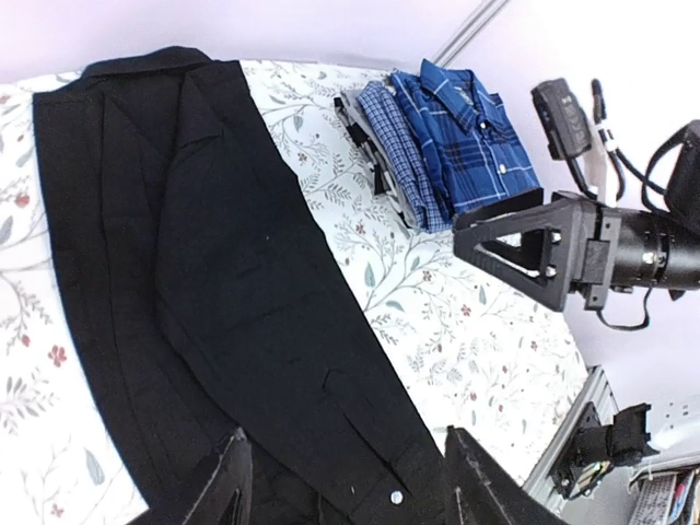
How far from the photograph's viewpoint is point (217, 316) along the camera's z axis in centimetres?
29.7

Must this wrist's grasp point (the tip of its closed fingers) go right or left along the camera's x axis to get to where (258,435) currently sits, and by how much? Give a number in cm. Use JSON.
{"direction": "left", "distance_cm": 7.2}

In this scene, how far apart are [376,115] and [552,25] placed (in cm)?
44.4

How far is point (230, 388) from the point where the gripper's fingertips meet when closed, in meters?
0.214

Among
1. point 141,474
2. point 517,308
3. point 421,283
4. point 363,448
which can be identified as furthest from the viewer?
point 517,308

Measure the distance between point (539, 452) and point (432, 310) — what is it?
282mm

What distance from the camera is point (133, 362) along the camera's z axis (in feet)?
0.827

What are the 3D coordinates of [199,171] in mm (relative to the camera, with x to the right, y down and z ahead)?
(-144, -85, 340)

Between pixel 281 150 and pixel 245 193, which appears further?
pixel 281 150

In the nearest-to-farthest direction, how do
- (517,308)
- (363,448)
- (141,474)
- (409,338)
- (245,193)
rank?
1. (141,474)
2. (363,448)
3. (245,193)
4. (409,338)
5. (517,308)

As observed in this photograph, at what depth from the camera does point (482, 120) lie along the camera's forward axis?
493mm

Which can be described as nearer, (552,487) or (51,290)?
(51,290)

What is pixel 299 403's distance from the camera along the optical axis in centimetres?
30.7

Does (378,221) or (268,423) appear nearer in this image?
(268,423)

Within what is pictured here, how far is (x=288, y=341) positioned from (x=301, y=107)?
0.323 meters

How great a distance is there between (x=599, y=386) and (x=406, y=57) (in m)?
0.774

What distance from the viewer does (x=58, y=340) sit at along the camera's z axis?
9.10 inches

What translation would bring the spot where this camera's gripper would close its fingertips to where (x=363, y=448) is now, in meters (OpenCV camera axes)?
(0.016, 0.127, 0.224)

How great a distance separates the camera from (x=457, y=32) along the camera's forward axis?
2.161 feet

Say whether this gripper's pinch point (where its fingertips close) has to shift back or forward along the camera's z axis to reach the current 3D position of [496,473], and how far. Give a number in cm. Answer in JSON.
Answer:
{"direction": "back", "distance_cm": 2.6}

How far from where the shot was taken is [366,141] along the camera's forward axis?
0.472 metres

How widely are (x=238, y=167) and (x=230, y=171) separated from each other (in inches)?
0.48

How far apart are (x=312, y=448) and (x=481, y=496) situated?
0.261 meters

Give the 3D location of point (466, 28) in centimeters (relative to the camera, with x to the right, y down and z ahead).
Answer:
(24.9, -47.4, 64.7)

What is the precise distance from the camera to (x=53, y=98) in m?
0.287

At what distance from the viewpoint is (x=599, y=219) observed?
0.594ft

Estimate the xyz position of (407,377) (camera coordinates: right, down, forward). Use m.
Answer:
(0.066, 0.131, 0.388)
